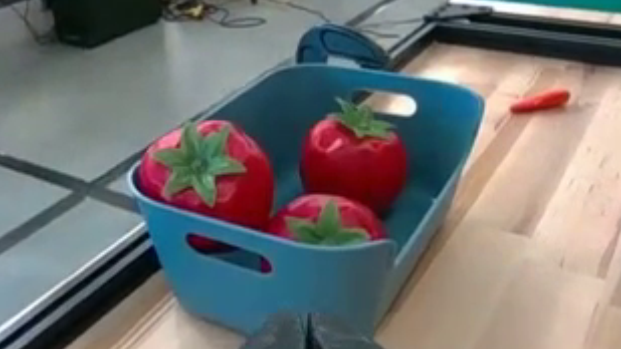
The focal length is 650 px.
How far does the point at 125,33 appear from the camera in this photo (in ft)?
12.73

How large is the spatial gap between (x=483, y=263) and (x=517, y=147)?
162 mm

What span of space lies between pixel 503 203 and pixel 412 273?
0.11 meters

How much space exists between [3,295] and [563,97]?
164.3cm

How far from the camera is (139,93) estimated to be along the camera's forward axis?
308.8 centimetres

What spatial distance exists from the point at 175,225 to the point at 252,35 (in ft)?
11.79

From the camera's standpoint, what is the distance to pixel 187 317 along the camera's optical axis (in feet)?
1.15

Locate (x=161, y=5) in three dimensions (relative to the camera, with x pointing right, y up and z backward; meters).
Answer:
(-0.947, 1.068, -4.136)

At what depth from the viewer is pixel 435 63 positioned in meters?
0.70

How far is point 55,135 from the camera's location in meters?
2.70

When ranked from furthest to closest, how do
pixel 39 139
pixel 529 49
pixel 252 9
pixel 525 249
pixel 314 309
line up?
pixel 252 9 → pixel 39 139 → pixel 529 49 → pixel 525 249 → pixel 314 309

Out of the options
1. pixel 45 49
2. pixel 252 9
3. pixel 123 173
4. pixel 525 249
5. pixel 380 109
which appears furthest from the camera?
pixel 252 9

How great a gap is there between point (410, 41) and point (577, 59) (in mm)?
167

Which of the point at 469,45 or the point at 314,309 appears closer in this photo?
the point at 314,309

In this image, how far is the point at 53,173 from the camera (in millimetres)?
2404

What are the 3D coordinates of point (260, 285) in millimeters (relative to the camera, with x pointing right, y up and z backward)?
(-24, -52, -301)

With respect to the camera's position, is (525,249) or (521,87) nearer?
(525,249)

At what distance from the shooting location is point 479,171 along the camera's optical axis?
49.7 cm

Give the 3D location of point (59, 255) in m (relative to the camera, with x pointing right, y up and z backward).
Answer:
(-0.771, -0.248, -1.921)

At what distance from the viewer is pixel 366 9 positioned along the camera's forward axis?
414.3 cm

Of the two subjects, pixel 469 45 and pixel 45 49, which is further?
pixel 45 49

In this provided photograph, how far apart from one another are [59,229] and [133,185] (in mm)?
1902

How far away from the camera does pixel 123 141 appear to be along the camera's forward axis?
8.623 feet
